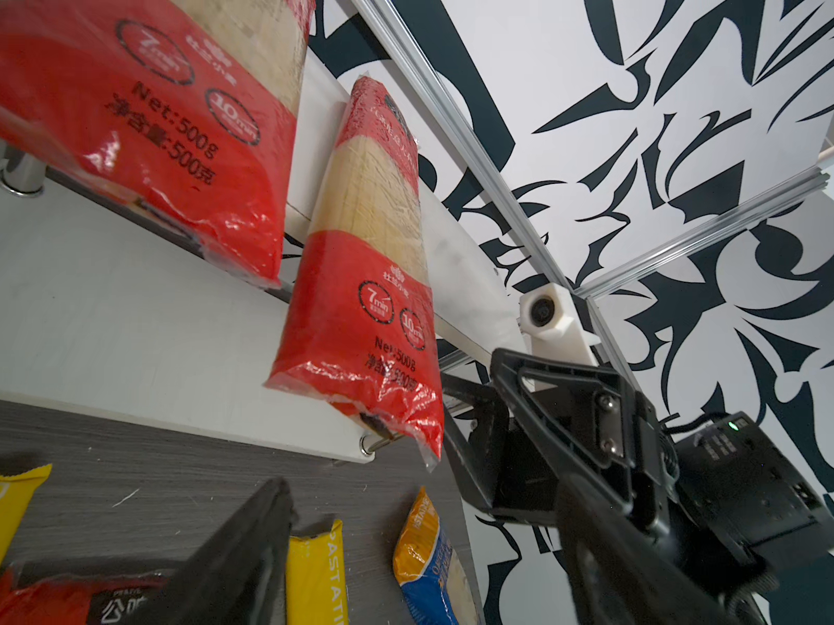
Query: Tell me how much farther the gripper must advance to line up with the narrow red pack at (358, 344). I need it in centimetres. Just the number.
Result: 5
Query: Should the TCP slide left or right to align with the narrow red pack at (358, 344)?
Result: left
